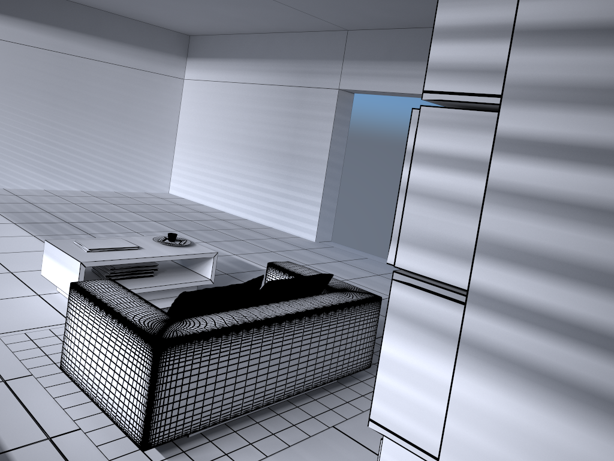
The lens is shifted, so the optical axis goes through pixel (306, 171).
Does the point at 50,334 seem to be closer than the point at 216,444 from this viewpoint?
No

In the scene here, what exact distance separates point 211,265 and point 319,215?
3.24 m

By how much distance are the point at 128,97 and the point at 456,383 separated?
923 cm

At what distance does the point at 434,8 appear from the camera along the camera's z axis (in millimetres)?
5677

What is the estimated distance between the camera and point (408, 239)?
4.28ft

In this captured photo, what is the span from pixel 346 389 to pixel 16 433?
5.83 ft

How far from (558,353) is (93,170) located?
363 inches

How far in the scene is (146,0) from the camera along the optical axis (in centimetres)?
754

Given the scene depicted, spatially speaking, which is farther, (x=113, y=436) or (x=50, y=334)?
(x=50, y=334)

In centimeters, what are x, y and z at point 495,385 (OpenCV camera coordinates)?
(34, 39, 95)

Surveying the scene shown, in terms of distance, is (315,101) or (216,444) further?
(315,101)

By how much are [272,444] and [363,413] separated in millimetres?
653

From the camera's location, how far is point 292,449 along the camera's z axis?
2533 mm

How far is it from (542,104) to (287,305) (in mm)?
2265

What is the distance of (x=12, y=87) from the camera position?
316 inches

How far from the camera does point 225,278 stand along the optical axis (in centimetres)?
517

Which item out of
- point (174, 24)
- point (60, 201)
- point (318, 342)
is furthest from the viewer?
point (174, 24)

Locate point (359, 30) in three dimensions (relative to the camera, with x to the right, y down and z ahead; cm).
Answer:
(73, -196, 732)

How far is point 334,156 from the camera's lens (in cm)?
767

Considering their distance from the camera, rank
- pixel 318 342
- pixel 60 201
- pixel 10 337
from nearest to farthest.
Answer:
pixel 318 342, pixel 10 337, pixel 60 201

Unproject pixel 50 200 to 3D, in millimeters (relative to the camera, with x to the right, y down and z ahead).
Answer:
(-3763, 426, 7740)

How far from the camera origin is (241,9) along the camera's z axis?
715 cm

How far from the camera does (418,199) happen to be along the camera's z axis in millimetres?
1291
